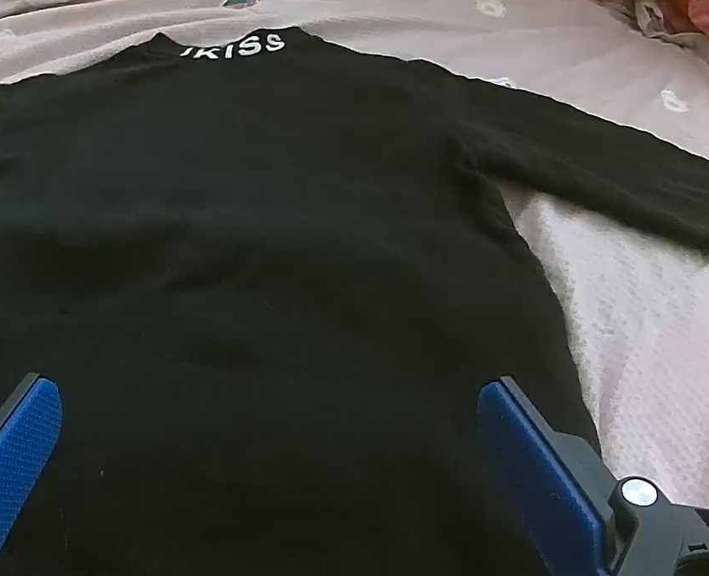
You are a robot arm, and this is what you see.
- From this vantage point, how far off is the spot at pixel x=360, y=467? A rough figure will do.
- 18 cm
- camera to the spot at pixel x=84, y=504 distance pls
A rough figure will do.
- 16 cm
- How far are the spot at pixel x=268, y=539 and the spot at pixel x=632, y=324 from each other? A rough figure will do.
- 19 cm
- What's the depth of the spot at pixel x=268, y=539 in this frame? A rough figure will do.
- 16 cm
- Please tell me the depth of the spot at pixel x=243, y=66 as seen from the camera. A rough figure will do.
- 40 cm
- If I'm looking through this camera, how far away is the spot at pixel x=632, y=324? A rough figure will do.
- 23 cm
